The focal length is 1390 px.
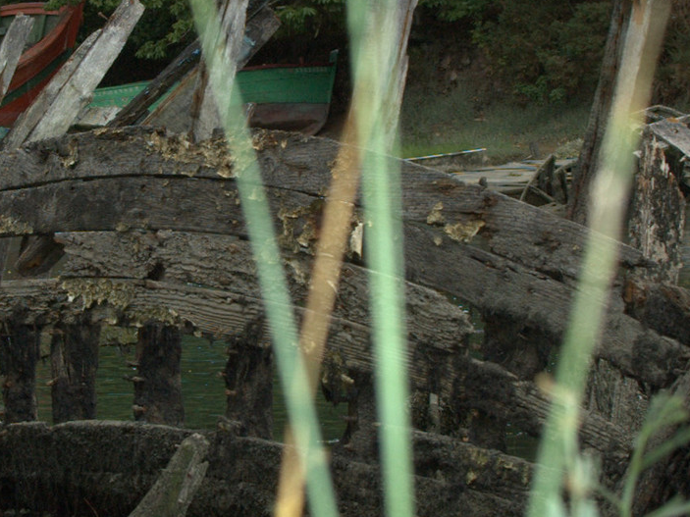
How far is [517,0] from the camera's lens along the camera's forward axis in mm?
30867

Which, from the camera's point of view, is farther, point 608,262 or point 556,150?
point 556,150

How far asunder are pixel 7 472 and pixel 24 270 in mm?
923

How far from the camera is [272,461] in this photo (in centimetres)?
465

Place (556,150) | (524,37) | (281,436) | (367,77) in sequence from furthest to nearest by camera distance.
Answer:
(524,37)
(556,150)
(281,436)
(367,77)

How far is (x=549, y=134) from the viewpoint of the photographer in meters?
28.4

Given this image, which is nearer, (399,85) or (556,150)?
(399,85)

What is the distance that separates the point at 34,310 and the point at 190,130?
111cm

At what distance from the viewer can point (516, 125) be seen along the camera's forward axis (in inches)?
1163

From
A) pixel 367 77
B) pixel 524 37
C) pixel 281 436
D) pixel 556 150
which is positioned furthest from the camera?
pixel 524 37

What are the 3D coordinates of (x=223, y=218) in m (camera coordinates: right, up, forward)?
(-0.41, 0.14, 4.65)

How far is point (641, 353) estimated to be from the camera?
158 inches

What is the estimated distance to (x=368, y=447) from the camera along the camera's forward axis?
4592mm

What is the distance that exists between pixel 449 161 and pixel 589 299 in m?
21.1

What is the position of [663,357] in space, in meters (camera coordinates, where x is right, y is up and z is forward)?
(0.89, -0.28, 3.99)

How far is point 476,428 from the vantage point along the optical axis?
4.44 m

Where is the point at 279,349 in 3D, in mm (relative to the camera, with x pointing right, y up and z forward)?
(-215, -297, 4521)

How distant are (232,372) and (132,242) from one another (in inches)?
23.3

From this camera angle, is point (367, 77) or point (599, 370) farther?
point (599, 370)

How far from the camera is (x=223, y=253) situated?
470 centimetres

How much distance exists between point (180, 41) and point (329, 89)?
360 cm

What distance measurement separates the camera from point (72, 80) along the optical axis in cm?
603

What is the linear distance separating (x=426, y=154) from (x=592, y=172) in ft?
72.1
